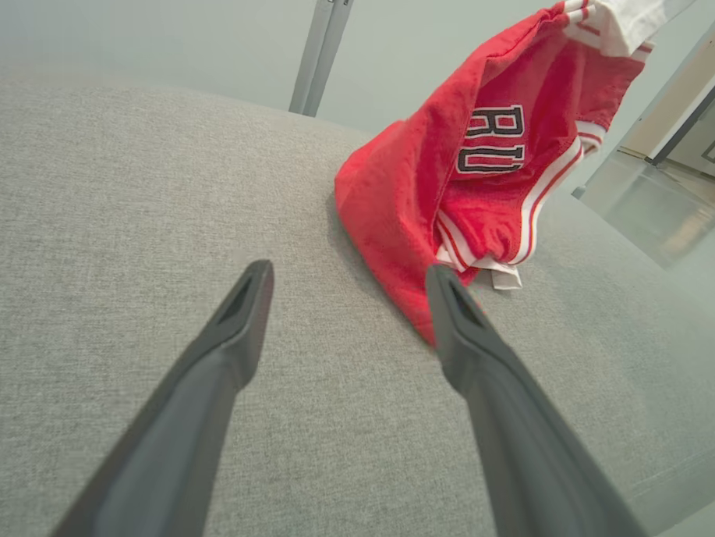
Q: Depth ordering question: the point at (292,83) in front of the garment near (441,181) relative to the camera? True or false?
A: False.
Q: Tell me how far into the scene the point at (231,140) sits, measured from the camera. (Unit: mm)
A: 323 millimetres.
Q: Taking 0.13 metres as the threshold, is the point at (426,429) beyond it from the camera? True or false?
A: True.
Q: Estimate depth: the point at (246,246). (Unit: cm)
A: 23.3 centimetres.
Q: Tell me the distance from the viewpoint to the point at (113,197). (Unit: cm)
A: 21.7 centimetres.
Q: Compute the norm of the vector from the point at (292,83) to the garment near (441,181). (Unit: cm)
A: 57.8 centimetres.
